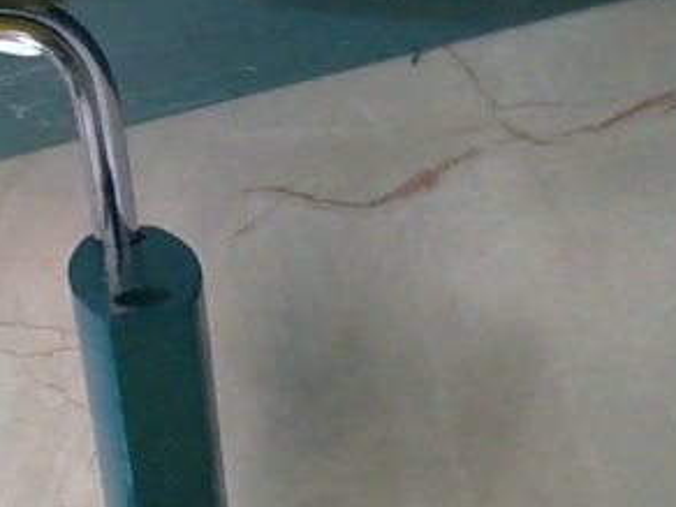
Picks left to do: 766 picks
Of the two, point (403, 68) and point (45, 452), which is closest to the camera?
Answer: Point (403, 68).
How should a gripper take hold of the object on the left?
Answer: Close the jaws firmly on the sides of its solid body rather than on the slippery curved bar.
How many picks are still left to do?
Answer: There are 766 picks left to do.
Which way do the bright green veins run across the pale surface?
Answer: The veins are reddish-brown, not green.
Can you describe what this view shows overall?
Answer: A teal object with a curved, shiny metal bar, looking like a padlock, is seen close up on the left. Behind it is a pale, marble-like surface with reddish-brown veins. A dark teal area runs across the top of the view.
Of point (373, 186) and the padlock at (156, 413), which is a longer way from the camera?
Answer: Point (373, 186).
